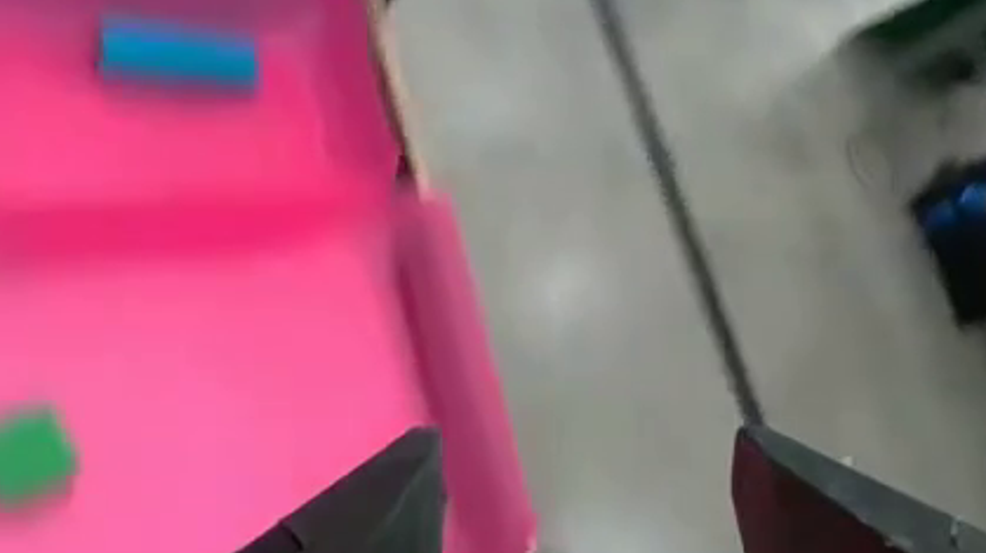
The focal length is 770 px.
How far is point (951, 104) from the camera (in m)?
2.739
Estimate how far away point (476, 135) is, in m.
1.529
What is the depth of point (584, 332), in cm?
150.8
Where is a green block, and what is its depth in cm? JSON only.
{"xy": [24, 450], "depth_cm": 29.6}
